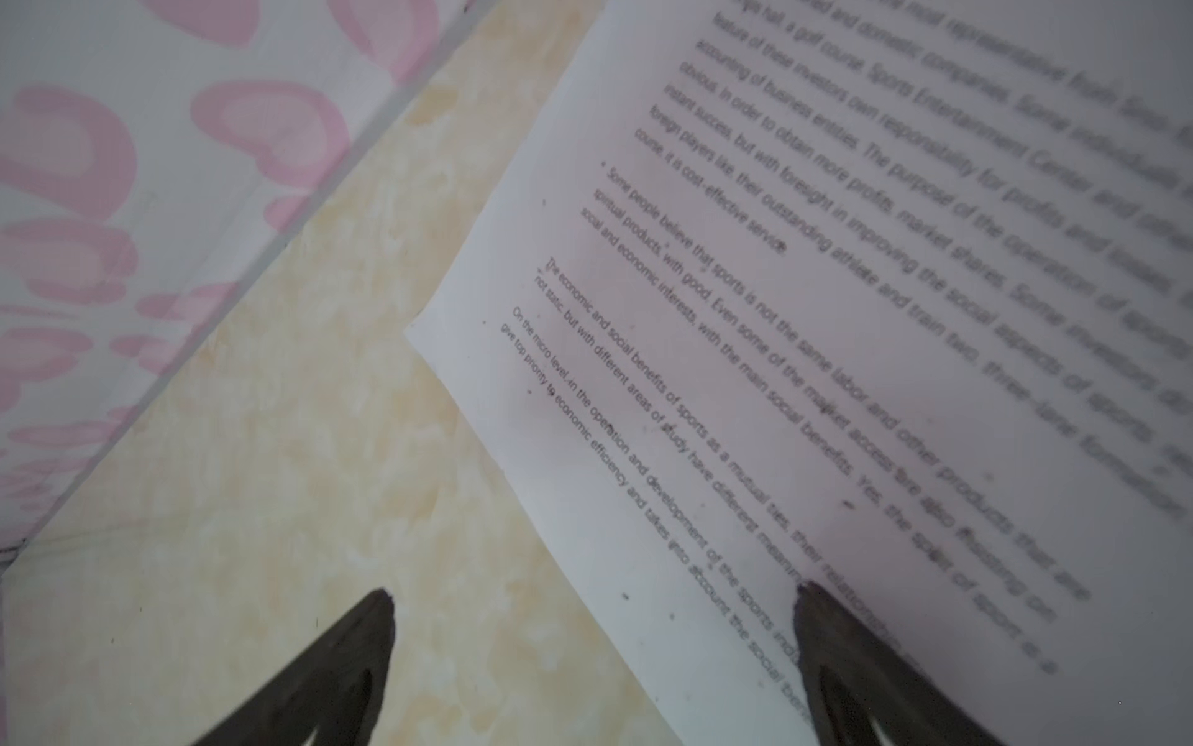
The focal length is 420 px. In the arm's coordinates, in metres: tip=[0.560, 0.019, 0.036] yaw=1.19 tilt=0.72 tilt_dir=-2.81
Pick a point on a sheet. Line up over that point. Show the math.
Sheet: at (801, 332)
Where the gripper would land: (633, 572)
Gap right in the image ≈ 0.043 m
Gap up in the image ≈ 0.059 m
Image right, in the arm's axes = (cos(yaw), sin(yaw)) = (cos(1.19), sin(1.19)) = (0.372, 0.928)
Image up, in the arm's axes = (-sin(yaw), cos(yaw)) = (-0.928, 0.372)
Move = gap right × image right + gap up × image up = 0.043 × (0.372, 0.928) + 0.059 × (-0.928, 0.372) = (-0.039, 0.062) m
New position = tip + move = (0.560, 0.019) + (-0.039, 0.062) = (0.521, 0.081) m
Distance to move = √((-0.039)² + 0.062²) = 0.073 m
Already lined up (within 0.02 m)? 0.073 ≥ 0.02, so no
